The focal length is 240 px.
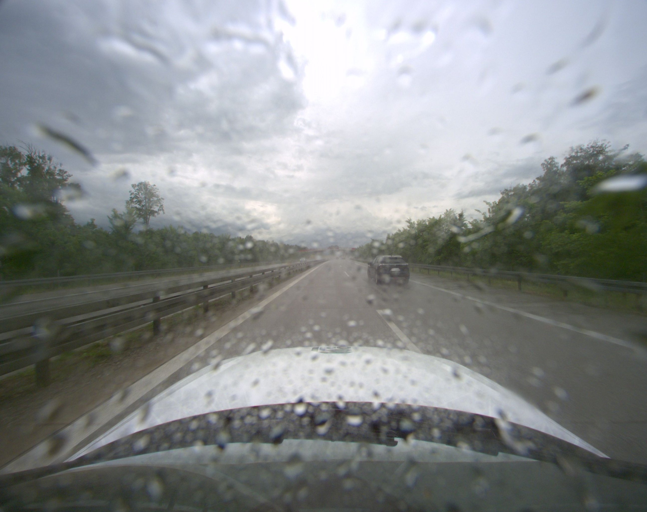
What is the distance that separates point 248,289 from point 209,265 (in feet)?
98.4

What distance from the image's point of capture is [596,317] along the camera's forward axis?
566 centimetres

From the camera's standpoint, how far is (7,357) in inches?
99.3

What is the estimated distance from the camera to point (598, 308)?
22.7 ft

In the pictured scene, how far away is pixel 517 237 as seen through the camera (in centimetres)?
1507

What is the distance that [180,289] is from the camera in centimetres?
566

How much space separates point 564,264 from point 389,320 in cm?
1020

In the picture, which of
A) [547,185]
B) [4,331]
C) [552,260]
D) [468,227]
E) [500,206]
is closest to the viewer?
[4,331]

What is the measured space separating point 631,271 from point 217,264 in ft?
136

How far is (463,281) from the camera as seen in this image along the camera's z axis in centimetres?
1396

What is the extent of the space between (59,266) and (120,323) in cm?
2088

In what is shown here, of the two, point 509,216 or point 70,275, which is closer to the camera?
point 509,216

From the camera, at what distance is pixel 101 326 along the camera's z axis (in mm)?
3562

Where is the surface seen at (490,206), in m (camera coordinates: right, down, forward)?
(11.41, -3.33, 16.96)

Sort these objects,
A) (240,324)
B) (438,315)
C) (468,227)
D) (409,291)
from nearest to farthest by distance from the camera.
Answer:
1. (240,324)
2. (438,315)
3. (409,291)
4. (468,227)

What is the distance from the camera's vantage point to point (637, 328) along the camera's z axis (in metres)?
4.77

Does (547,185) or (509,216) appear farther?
(547,185)

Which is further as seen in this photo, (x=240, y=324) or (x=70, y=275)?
(x=70, y=275)

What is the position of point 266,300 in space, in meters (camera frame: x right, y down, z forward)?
(-2.19, 1.62, 8.65)

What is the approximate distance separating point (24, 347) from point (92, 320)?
59.7 inches

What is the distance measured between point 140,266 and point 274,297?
73.5ft

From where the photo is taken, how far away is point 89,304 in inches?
141

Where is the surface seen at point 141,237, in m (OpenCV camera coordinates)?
(-19.11, -1.69, 24.82)
